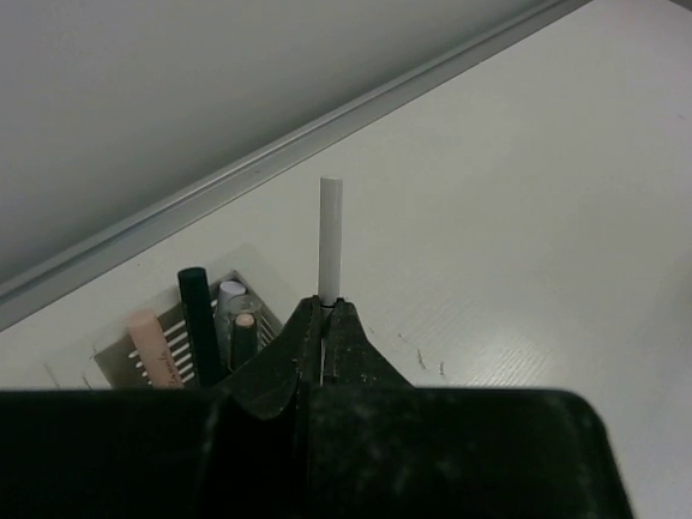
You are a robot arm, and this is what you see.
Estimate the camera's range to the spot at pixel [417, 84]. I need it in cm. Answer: Around 55.3 centimetres.
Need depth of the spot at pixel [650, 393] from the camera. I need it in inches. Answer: Around 14.0 inches.
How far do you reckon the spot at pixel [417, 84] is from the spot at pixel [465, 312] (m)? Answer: Around 0.304 metres.
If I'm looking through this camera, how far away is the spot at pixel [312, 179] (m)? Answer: Around 0.447 metres.
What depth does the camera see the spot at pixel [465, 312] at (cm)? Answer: Around 38.3 centimetres.
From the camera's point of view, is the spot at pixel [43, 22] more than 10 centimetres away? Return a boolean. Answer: True
